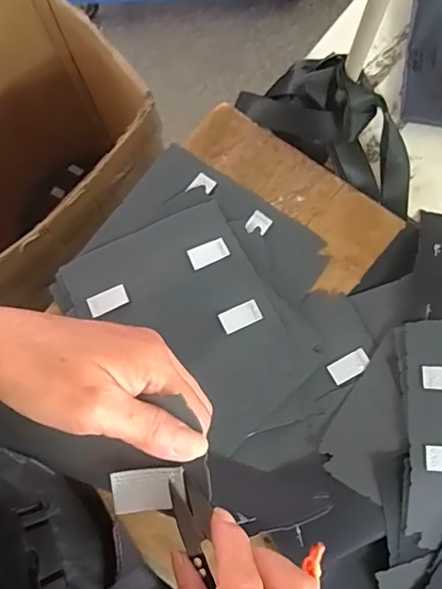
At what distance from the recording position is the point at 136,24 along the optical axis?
1.614m

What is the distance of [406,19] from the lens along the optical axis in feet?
1.920

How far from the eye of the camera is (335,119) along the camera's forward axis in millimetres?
508

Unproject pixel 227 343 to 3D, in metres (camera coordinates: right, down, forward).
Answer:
(0.006, 0.046, 0.464)

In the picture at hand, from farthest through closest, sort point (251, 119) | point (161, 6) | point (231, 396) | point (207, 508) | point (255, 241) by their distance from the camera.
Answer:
point (161, 6)
point (251, 119)
point (255, 241)
point (231, 396)
point (207, 508)

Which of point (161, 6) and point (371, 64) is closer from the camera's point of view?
point (371, 64)

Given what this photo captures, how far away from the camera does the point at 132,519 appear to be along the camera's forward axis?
444 mm

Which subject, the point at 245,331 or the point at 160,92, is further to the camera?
the point at 160,92

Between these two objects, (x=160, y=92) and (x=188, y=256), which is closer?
(x=188, y=256)

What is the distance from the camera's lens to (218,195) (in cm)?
51.6

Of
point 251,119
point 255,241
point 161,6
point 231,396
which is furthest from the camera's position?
point 161,6

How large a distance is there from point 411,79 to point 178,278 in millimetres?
327

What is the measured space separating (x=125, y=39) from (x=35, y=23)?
80.9 centimetres

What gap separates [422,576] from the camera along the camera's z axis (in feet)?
1.340

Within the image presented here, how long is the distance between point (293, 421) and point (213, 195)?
0.758ft

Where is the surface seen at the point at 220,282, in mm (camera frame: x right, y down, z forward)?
(0, -9, 480)

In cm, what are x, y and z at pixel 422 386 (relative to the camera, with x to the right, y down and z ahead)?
(17.4, 8.1, 43.4)

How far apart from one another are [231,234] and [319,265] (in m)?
0.090

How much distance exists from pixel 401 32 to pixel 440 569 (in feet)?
1.776

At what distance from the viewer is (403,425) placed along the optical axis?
425mm

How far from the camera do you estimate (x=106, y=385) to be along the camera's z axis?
0.207 m

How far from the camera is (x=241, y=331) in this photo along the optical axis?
0.468 meters

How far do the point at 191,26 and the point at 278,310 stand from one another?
1.404 m
